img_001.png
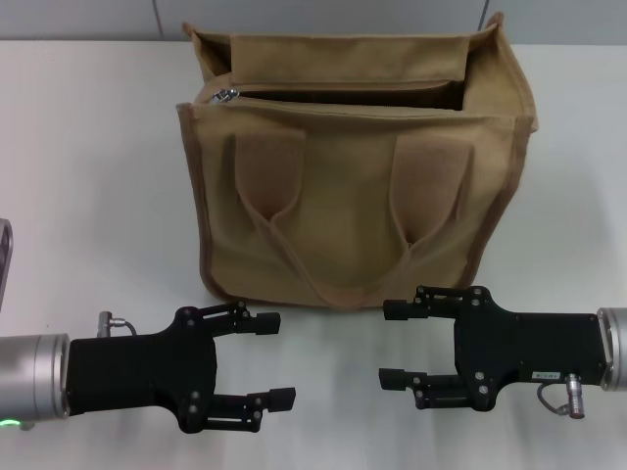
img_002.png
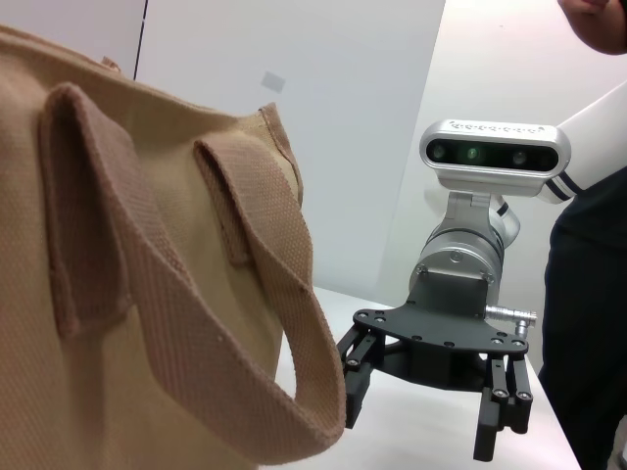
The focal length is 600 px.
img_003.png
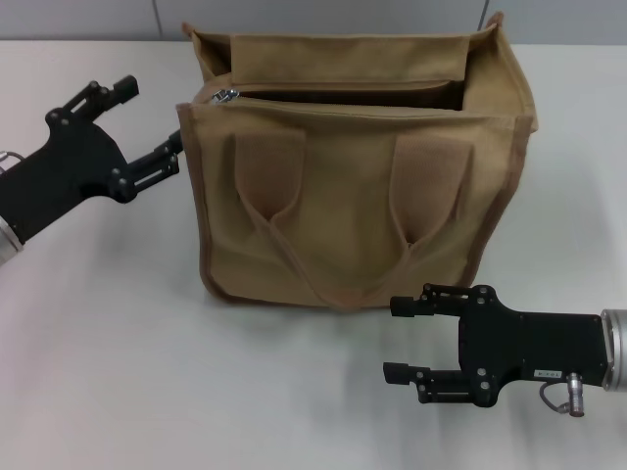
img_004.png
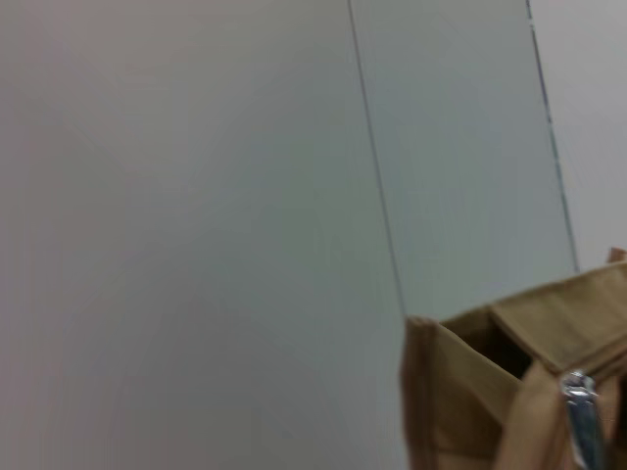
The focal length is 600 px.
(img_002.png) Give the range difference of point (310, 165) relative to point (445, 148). About 491 mm further away.
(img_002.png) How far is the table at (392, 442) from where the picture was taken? Roughly 442 mm.
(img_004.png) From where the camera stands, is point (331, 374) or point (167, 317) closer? Pretty sure it's point (167, 317).
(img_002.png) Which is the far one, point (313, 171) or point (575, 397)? Point (575, 397), by depth.
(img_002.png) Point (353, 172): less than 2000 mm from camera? Yes.
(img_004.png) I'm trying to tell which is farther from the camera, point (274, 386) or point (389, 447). Point (389, 447) is more distant.
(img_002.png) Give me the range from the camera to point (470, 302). Its depth is about 346 mm.
